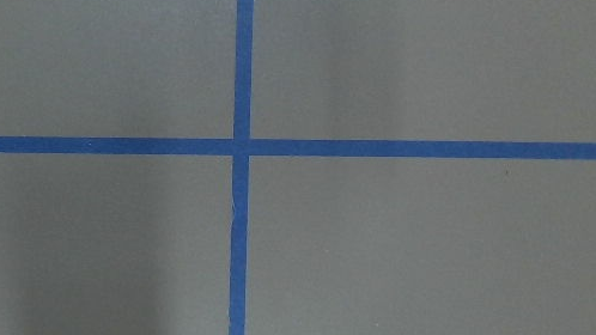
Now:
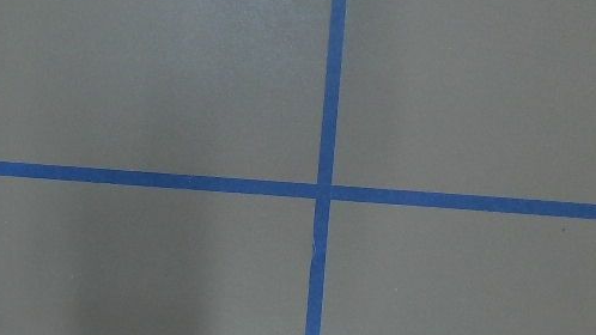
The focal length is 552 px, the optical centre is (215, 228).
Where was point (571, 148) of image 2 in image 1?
[513, 83]
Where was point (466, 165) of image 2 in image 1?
[397, 108]
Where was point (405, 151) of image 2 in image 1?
[329, 96]
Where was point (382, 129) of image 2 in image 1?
[302, 73]
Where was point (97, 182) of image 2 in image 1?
out of view
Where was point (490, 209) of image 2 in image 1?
[425, 156]
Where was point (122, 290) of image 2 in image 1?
[25, 269]
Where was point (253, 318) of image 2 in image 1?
[171, 292]
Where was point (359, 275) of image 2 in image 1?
[285, 238]
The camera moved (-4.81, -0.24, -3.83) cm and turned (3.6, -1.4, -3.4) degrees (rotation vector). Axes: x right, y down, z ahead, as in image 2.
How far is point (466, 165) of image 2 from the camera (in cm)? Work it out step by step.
Same point in image 1: (397, 108)
Lens distortion: small
With the camera's turn undone = (397, 108) rotated by (-3.6, 1.4, 3.4) degrees = (416, 154)
Shift in x = 416 − 466 = -50 px
Pixels from centre = 416 − 215 = 201 px
Depth = (focal length × move right − pixels from centre × move ahead) ÷ shift = (552 × (-4.81) − 201 × (-3.83)) ÷ (-50) = (-2655.12 − (-769.83)) ÷ (-50) = -1885.29 ÷ (-50) = 37.7 cm
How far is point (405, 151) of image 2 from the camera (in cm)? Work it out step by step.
Same point in image 1: (329, 96)
Lens distortion: small
With the camera's turn undone = (329, 96) rotated by (-3.6, 1.4, 3.4) degrees = (348, 139)
Shift in x = 348 − 405 = -57 px
Pixels from centre = 348 − 215 = 133 px
Depth = (focal length × move right − pixels from centre × move ahead) ÷ shift = (552 × (-4.81) − 133 × (-3.83)) ÷ (-57) = (-2655.12 − (-509.39)) ÷ (-57) = -2145.73 ÷ (-57) = 37.6 cm
